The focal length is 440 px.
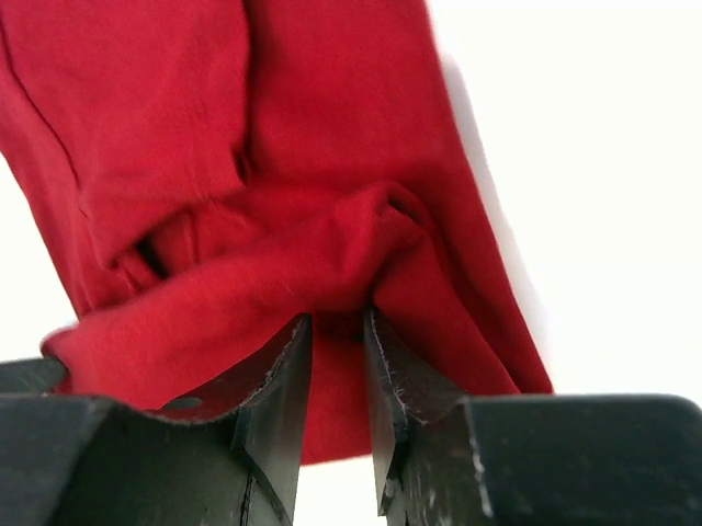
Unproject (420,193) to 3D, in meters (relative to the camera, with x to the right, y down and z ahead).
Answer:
(0.022, -0.023, 0.140)

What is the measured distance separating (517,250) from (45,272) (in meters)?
0.27

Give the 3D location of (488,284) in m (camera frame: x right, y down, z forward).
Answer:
(0.043, 0.006, 0.136)

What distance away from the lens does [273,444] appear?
0.09m

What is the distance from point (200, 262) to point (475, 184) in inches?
4.85

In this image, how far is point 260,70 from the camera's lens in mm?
156

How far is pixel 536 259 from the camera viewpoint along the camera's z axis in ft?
0.42

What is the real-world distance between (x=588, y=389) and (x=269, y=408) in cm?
10.0

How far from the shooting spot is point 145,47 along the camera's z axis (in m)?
0.18

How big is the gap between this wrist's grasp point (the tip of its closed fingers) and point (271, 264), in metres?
0.03

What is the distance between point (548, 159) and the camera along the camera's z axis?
0.393 ft

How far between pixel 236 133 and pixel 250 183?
0.02 meters

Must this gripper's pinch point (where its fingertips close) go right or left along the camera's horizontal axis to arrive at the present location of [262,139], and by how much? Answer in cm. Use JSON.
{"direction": "left", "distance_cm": 2.8}

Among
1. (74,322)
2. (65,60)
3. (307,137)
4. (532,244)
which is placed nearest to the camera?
(532,244)

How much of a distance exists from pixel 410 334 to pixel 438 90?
77 millimetres

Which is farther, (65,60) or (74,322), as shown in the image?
(74,322)

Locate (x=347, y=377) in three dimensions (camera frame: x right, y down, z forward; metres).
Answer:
(-0.002, 0.041, 0.159)

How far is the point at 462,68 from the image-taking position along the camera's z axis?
0.12 m

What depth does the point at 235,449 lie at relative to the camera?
0.194ft

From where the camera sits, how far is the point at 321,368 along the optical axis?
15.9cm

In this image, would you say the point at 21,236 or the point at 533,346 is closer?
the point at 533,346

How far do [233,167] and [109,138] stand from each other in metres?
0.07

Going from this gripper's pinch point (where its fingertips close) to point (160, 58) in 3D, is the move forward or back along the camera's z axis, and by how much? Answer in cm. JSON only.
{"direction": "forward", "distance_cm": 2.3}

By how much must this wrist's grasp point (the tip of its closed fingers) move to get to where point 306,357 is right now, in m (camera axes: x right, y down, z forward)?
(-0.010, 0.010, -0.011)

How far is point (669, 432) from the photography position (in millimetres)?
32

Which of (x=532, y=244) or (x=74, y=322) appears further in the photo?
(x=74, y=322)

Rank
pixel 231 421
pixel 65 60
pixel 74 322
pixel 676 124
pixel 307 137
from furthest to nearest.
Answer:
1. pixel 74 322
2. pixel 65 60
3. pixel 307 137
4. pixel 676 124
5. pixel 231 421
